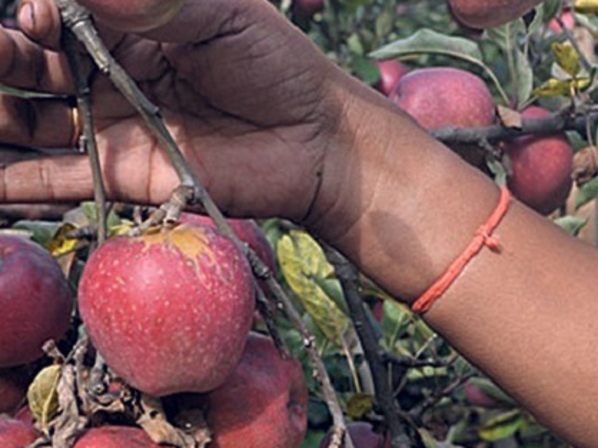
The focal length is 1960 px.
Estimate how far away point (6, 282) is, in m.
0.790
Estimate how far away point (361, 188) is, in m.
0.865
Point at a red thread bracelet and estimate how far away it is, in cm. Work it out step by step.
Position in the image: (465, 255)
Opposite edges: (418, 314), (511, 195)
Size in pixels = √((511 − 418)² + (314 − 195)²) = 151 px
Actual size ≈ 6.6 cm
Depth = focal length × actual size / size in pixels = 1960 × 6.6 / 151 = 85.7 cm
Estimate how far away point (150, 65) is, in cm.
82.1
